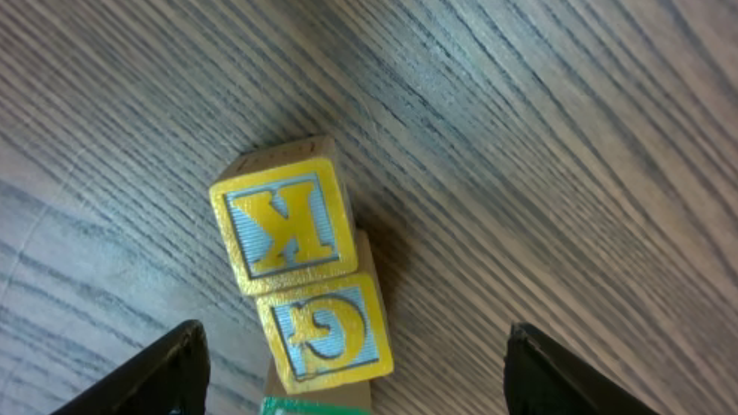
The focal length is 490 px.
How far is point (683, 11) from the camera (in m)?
0.134
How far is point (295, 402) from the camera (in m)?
0.126
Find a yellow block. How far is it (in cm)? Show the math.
Position in the image: (277, 193)
Edges: (222, 233), (346, 201)
Apparent span = √((346 - 222)² + (233 - 201)²) = 128 px
Actual span ≈ 3.0 cm
Distance = focal length · actual span / apparent span = 490 · 3.0 / 128 = 11.5 cm
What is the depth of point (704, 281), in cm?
15.4
